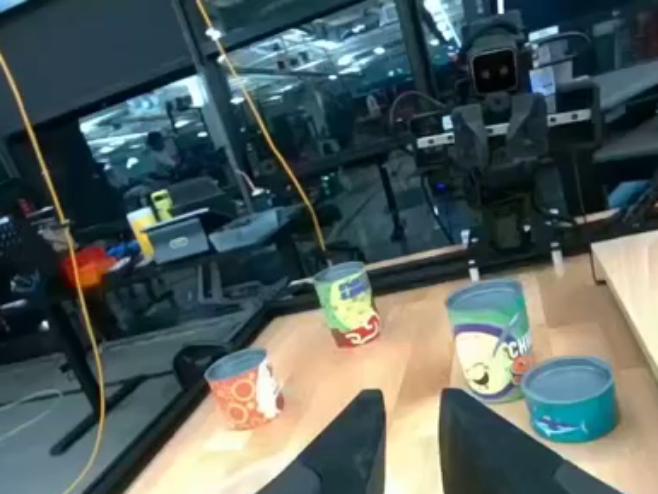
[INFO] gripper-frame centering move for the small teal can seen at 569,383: 143 mm to the right, 130 mm down
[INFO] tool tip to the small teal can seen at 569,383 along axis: 263 mm
